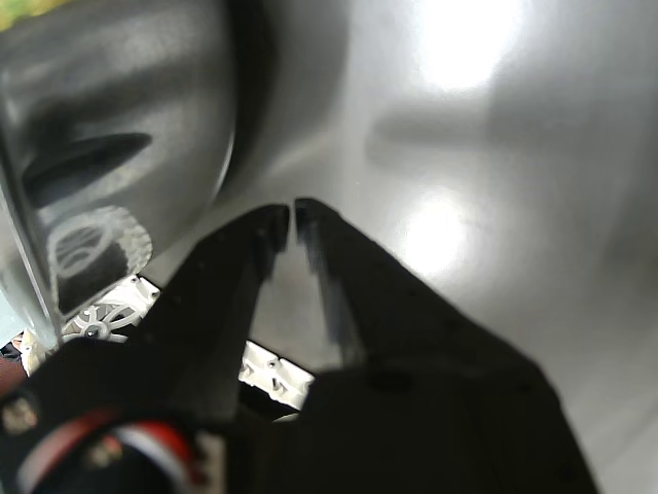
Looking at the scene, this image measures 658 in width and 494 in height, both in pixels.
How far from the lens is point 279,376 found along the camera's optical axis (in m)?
0.234

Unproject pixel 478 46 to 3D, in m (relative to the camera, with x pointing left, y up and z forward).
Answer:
(-0.043, 0.055, 0.103)

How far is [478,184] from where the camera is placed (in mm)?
126

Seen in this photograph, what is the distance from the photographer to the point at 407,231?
151mm

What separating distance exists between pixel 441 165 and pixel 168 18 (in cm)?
9.3

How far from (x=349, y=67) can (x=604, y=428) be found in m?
0.170

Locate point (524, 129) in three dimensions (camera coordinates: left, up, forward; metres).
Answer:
(-0.057, 0.033, 0.108)

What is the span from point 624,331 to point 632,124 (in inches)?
2.75

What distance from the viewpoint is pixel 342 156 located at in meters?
0.150

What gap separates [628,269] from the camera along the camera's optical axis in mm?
106

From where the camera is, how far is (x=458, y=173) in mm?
128

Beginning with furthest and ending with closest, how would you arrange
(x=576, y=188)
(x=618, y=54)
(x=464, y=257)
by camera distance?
1. (x=464, y=257)
2. (x=576, y=188)
3. (x=618, y=54)

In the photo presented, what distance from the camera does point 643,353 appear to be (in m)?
0.113

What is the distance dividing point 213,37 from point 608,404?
19.4 cm

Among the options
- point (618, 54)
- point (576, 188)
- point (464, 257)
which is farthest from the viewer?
point (464, 257)

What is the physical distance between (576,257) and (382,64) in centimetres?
8.3

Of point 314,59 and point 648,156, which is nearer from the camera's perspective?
point 648,156

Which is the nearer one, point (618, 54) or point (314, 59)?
point (618, 54)

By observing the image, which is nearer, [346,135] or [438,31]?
[438,31]

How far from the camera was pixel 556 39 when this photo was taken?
0.088 meters

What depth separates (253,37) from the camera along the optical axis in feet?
0.463

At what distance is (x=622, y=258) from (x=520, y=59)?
66mm

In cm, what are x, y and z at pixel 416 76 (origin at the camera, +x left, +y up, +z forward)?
(-2.9, 5.0, 11.8)
